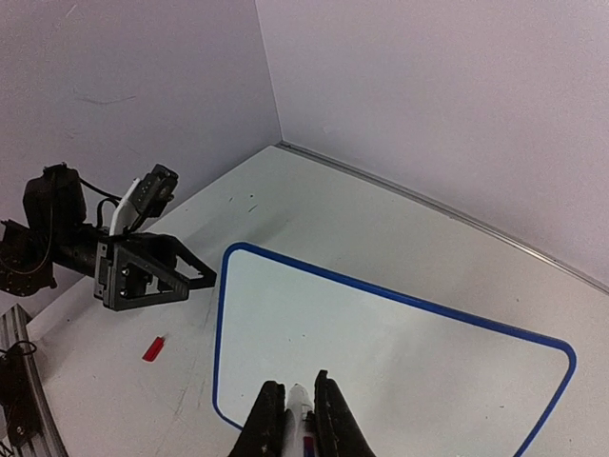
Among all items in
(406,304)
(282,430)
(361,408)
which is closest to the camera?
(282,430)

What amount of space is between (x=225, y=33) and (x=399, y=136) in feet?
1.36

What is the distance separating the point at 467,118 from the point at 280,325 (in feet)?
1.37

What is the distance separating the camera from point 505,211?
48.3 centimetres

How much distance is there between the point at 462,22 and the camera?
35.4cm

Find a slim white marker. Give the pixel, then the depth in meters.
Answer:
[300, 407], 0.082 meters

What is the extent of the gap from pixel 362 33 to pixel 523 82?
0.915ft

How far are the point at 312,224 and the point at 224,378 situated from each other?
32.6 cm

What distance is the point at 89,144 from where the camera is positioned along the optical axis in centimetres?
50.1

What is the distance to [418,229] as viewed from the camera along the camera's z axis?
52.4cm

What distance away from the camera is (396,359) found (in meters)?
0.22

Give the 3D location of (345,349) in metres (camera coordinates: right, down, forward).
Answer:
(0.037, 0.093, 0.240)

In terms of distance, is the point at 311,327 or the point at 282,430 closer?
the point at 282,430

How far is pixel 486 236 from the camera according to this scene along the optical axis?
0.49 meters

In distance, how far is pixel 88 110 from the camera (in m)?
0.47

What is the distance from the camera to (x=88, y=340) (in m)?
0.45

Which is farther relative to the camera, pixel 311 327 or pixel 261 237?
pixel 261 237

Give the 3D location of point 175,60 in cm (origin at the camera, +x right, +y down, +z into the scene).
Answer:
(-23.6, -32.8, 54.8)
